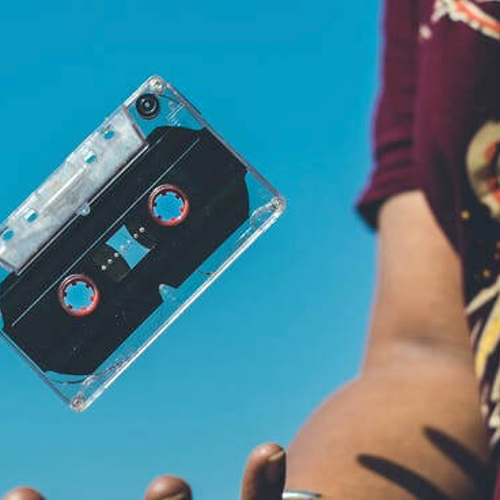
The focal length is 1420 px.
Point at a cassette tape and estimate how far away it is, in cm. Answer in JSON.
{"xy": [117, 242], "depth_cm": 48.9}
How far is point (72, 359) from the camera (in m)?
0.476
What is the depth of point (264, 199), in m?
0.493
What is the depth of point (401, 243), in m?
0.478
